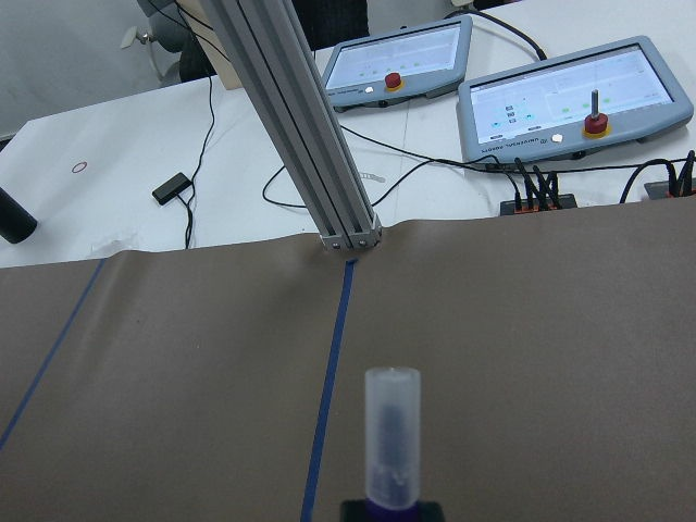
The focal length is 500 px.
Q1. Tell me the distance from the viewpoint to the surface at [534, 204]. In centimetres, please. Answer in JSON.
A1. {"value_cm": 66.2}

Q2. distance camera the surface at [407, 406]
In centimetres, please. Answer in JSON.
A2. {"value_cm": 13.9}

Q3. how far apart the surface at [287, 499] and the surface at [407, 406]
In centimetres, please. Answer in JSON.
A3. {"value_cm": 34.5}

